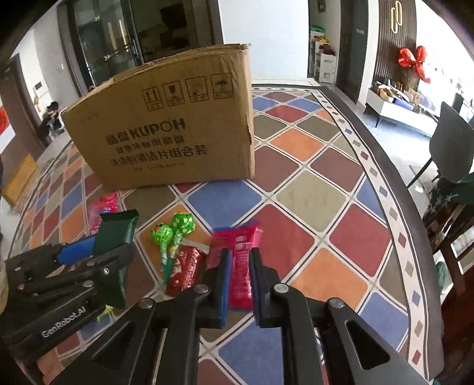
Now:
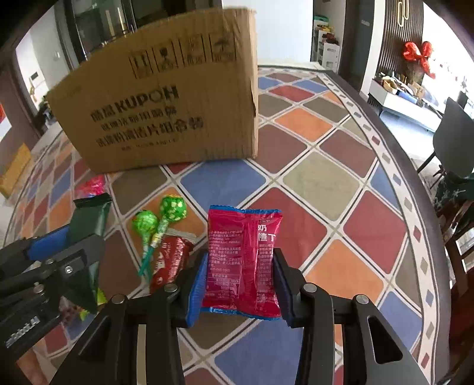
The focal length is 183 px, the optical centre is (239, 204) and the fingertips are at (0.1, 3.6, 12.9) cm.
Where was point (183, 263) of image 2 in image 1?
[197, 269]
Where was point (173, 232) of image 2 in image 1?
[189, 243]
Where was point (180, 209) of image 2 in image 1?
[191, 224]
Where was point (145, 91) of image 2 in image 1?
[157, 121]
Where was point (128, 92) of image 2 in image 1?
[141, 121]
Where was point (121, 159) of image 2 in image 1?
[133, 178]
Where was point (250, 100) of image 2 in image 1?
[246, 132]
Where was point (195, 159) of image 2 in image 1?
[200, 180]
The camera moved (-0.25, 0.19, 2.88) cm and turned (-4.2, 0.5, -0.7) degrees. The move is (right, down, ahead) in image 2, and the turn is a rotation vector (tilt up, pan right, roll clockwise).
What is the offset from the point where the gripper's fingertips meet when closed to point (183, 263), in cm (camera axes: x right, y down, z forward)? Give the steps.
In image 1: (197, 269)
Lens distortion: too large to triangulate
Depth ≈ 12.4 cm
Right of the camera ≈ -4.1 cm
Down from the camera ≈ 4.3 cm
Offset = (right, down, depth) - fingertips = (-4.1, 4.3, 12.4) - (0.1, 3.6, 12.9) = (-4.2, 0.7, -0.5) cm
Is that point where the fingertips would close? maybe
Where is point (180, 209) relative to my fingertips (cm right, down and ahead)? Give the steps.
In image 1: (191, 224)
Lens distortion: small
Corrected for the turn = (191, 224) rotated by (4.2, -0.5, 0.7) degrees = (189, 210)
Parallax in x = 189 - 180 = 9 px, too small to triangulate
Depth ≈ 14.5 cm
Right of the camera ≈ -4.8 cm
Down from the camera ≈ 0.5 cm
Offset = (right, down, depth) - fingertips = (-4.8, 0.5, 14.5) - (0.1, 3.6, 12.9) = (-4.9, -3.1, 1.6) cm
Is that point where the fingertips would close? no
